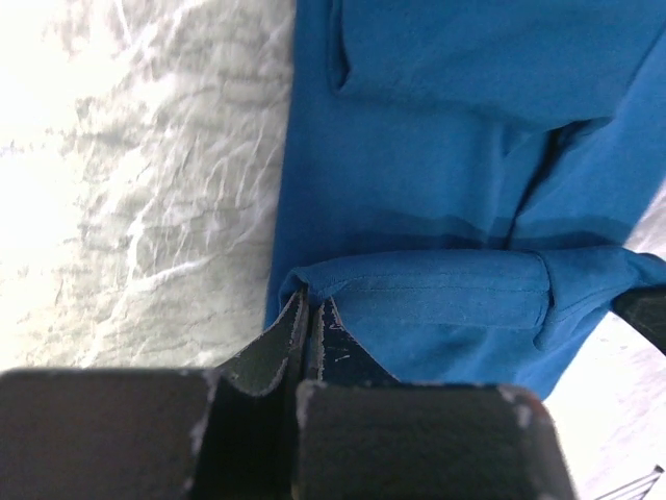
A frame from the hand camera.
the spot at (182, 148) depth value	0.130 m
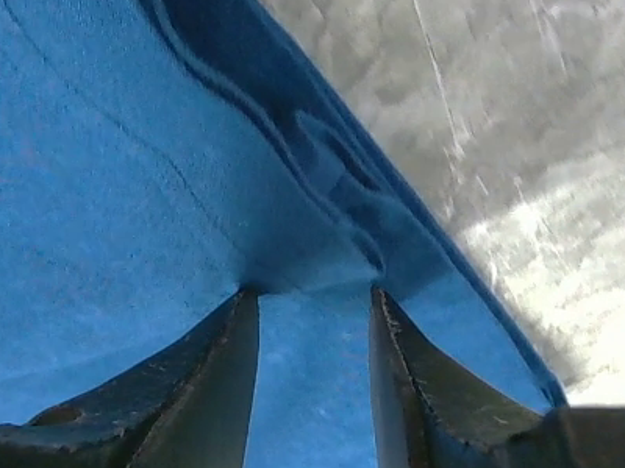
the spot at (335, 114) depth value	0.121 m
